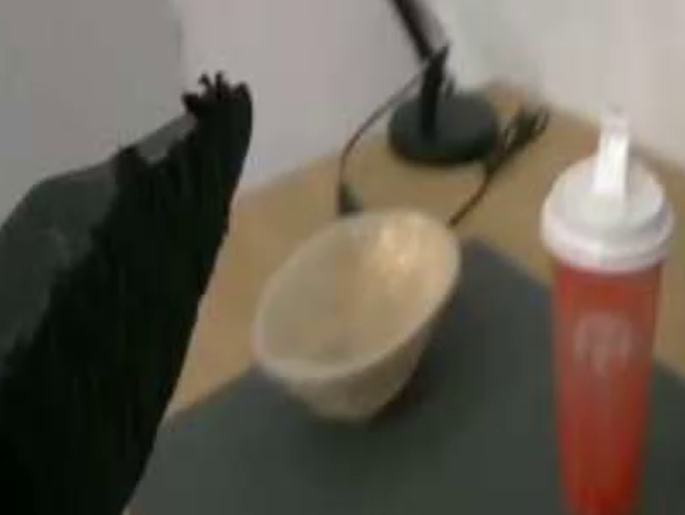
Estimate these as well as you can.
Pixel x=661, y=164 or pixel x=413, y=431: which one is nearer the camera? pixel x=413, y=431
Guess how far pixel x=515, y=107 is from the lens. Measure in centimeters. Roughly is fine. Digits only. 114
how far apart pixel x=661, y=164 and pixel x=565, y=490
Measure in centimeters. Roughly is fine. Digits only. 48
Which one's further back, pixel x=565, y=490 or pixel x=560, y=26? pixel x=560, y=26
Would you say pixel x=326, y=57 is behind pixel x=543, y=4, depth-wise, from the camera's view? Yes
